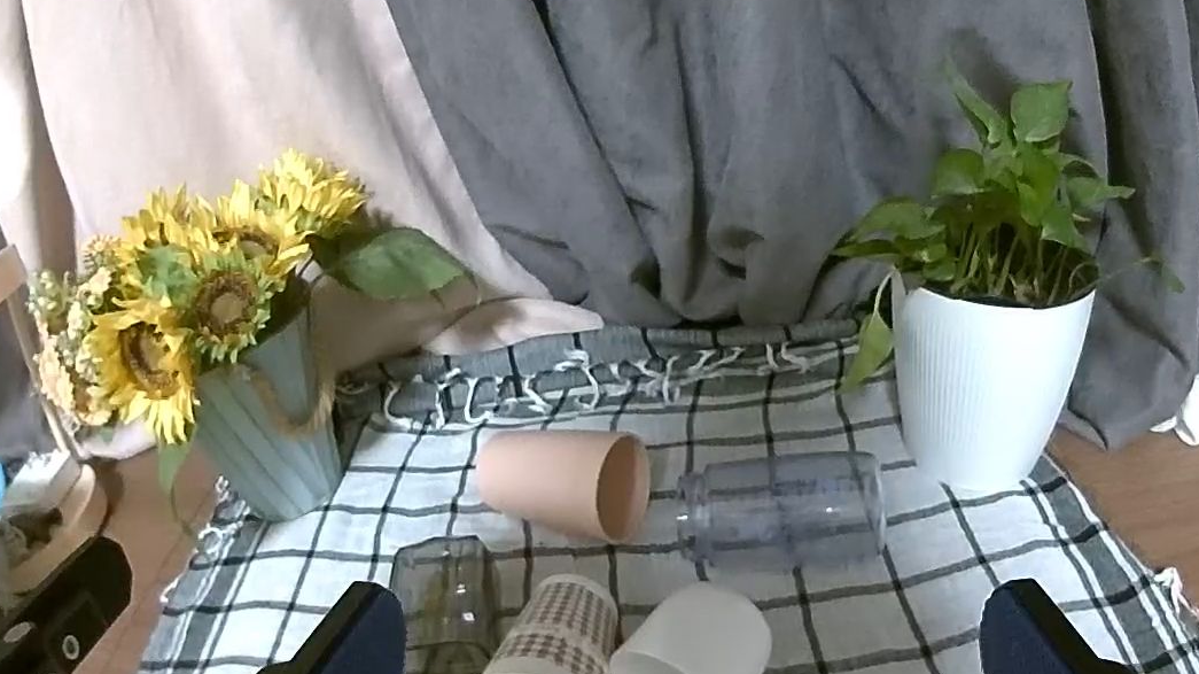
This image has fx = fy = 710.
If the robot picked up the white plant pot at [985, 379], which horizontal direction would it need to carry it to reach the white cup at [695, 660]?

left

Taking the sunflower vase as the fixed target, in which direction, right or left, must the smoky square cup at [449, 614] travel within the frame?

left

With the white plant pot at [985, 379] as the goal, is the required motion of the pink cup at [567, 482] to the left or to the right in the image?

right

Does the pink cup at [567, 482] measure under 6.5 inches across? Reply YES or NO.

YES.

To get to the sunflower vase, which way along the depth axis does the white cup at [695, 660] move, closer to the camera or farther from it?

farther

Which direction in the image, down or up, should the smoky square cup at [449, 614] be moved toward the white plant pot at [985, 379]?

up

